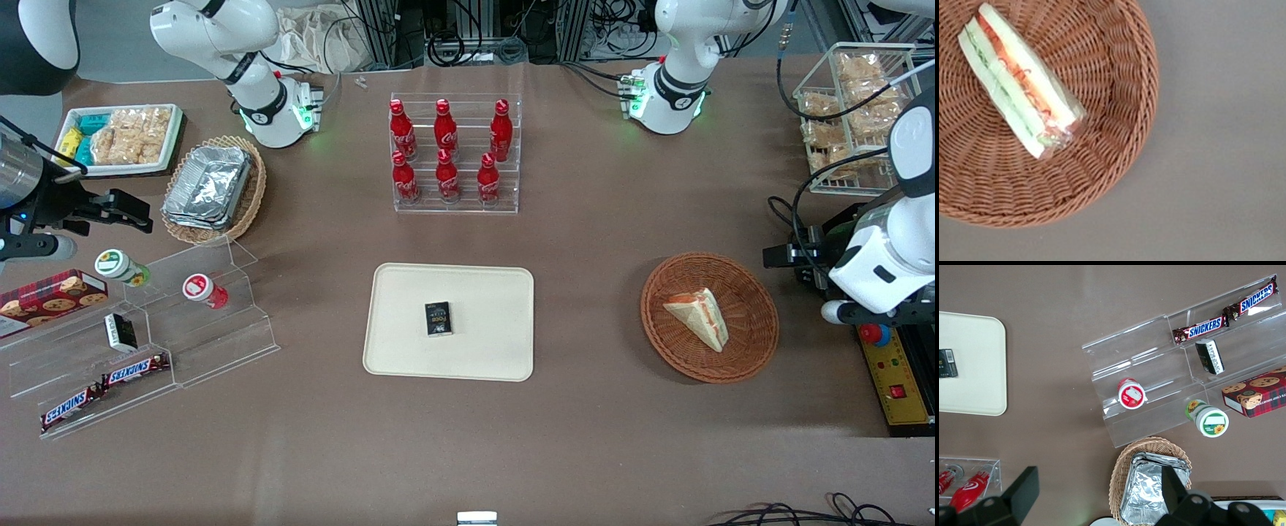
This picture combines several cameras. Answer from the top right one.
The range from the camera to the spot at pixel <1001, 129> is 49.4 cm.
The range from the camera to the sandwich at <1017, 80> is 39.8 cm.
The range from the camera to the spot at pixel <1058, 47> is 47.0 cm.
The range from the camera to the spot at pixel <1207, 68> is 52.5 cm.
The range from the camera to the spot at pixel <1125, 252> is 58.9 cm.
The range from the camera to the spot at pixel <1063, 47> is 47.5 cm.
